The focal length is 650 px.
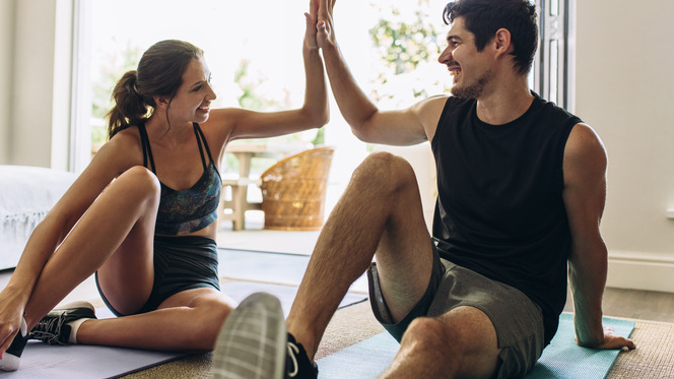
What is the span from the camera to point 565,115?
1.43m

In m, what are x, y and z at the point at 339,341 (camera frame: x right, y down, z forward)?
(0.01, 0.45, 1.94)

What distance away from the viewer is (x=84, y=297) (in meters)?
2.61

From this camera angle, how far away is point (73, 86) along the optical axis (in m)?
4.87

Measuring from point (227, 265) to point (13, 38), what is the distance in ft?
9.26

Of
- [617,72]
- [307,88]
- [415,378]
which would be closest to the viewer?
[415,378]

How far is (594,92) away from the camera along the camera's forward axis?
312 centimetres

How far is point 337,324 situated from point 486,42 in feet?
3.57

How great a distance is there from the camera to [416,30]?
20.6ft

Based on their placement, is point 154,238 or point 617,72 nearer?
point 154,238

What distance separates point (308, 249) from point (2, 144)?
253cm

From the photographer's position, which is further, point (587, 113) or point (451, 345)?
point (587, 113)

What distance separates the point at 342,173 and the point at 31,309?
532 cm

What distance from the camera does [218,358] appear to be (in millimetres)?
842

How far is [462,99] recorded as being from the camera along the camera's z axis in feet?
5.38

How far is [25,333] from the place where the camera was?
4.78 ft

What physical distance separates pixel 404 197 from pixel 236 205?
4426mm

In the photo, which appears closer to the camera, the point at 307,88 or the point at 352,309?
the point at 307,88

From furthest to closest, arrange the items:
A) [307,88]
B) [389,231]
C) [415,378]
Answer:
[307,88]
[389,231]
[415,378]

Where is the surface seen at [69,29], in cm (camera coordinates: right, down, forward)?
(-202, -121, 486)

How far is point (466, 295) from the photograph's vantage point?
1.35m

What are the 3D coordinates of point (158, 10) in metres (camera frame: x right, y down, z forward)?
(-1.93, -1.94, 6.98)

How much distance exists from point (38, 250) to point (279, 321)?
908 millimetres
